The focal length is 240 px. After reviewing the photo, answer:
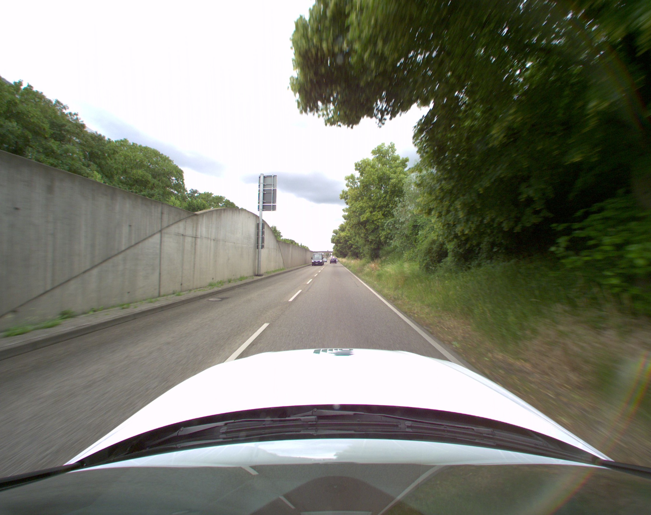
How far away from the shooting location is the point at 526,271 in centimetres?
590

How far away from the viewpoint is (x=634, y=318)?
3311mm

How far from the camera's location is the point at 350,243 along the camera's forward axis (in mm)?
40169

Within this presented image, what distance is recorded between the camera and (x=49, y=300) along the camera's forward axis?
5212 mm

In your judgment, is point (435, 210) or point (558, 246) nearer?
point (558, 246)

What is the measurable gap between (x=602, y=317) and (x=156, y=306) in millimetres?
9615

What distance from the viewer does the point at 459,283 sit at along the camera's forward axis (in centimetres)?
724

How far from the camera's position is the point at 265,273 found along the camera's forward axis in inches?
836

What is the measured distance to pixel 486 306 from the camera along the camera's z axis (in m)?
5.18

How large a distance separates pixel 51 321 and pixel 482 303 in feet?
29.1

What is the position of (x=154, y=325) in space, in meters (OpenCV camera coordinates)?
(-4.05, 1.58, 5.64)

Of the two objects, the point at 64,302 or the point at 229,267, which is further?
the point at 229,267

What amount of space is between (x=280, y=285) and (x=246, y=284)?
2.10 m

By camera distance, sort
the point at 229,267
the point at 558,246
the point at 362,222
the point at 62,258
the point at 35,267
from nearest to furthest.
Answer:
the point at 558,246, the point at 35,267, the point at 62,258, the point at 229,267, the point at 362,222

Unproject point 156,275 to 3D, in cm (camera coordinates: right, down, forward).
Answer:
(-598, 66, 838)

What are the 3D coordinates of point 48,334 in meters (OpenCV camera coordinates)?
(-5.12, 1.41, 4.42)

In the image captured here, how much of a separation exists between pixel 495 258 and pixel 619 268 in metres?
4.65

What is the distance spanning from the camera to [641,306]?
3202 mm

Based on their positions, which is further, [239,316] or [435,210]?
[239,316]

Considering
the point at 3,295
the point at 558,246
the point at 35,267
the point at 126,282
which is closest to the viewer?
the point at 558,246

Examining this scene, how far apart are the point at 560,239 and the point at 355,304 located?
5.38m

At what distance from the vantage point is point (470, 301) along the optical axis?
576 cm

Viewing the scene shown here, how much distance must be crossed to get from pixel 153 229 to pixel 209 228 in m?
3.76
